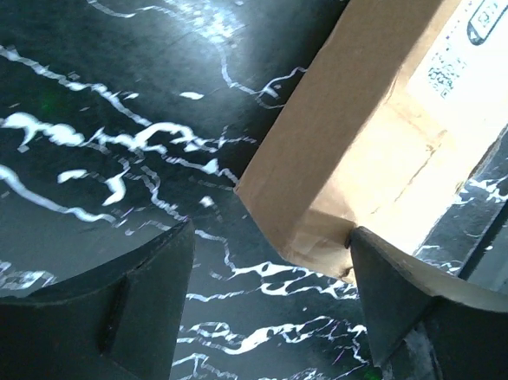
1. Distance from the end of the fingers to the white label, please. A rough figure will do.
roughly 0.12 m
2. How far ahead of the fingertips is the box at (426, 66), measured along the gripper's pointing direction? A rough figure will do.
roughly 0.04 m
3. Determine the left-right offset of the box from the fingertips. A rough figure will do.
right 0.06 m
